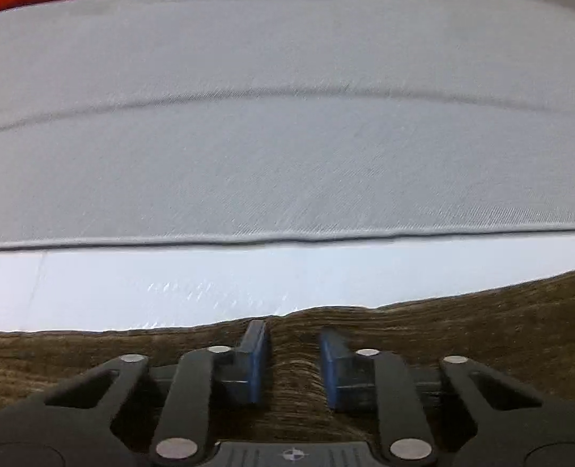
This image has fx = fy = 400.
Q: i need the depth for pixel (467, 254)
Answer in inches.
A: Seen from the camera, pixel (467, 254) lies at a depth of 7.5 inches.
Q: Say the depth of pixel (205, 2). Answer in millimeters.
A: The distance between the lens and pixel (205, 2) is 388 millimeters.
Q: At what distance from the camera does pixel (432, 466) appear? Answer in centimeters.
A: In camera coordinates, pixel (432, 466) has a depth of 5.2 centimeters.
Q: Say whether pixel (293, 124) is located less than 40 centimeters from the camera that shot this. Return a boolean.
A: True
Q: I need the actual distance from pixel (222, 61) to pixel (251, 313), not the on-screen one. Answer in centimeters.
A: The distance from pixel (222, 61) to pixel (251, 313) is 22.0 centimeters.
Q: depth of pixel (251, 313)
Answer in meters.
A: In this image, the depth of pixel (251, 313) is roughly 0.172 meters.
